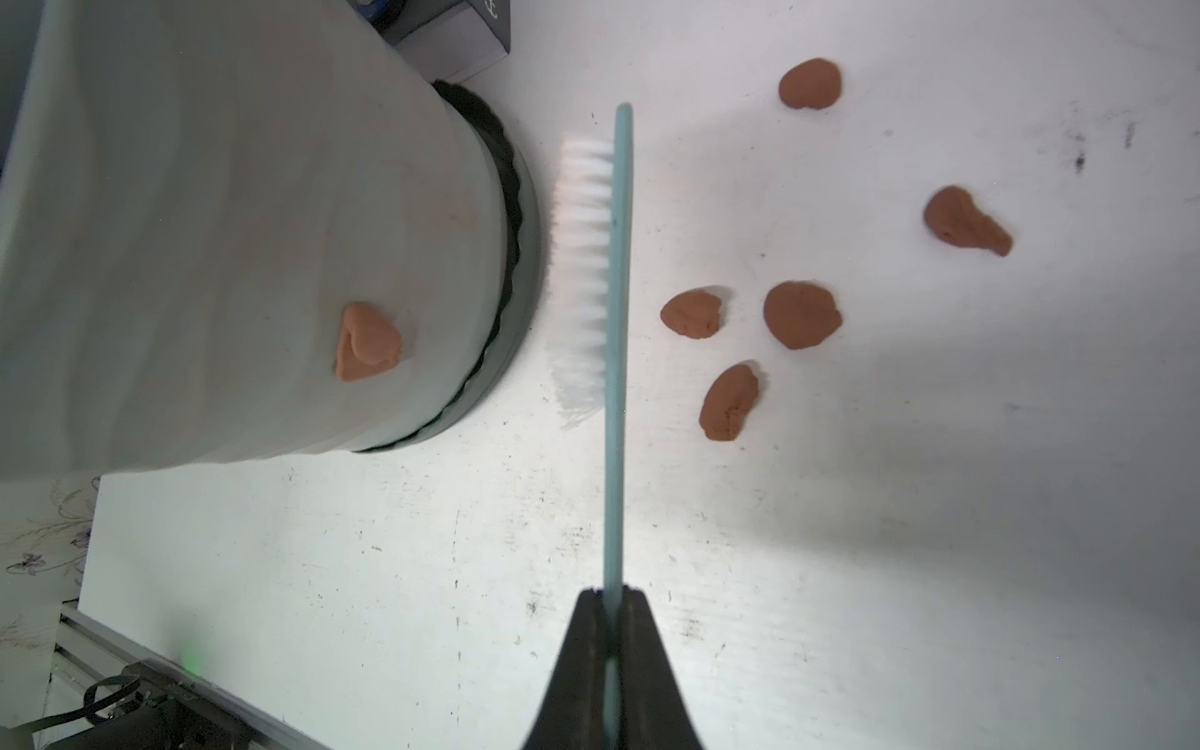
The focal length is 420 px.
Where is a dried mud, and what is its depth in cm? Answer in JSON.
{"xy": [366, 345], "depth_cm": 16.7}
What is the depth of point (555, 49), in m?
0.250
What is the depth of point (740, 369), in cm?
17.8
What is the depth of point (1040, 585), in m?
0.135
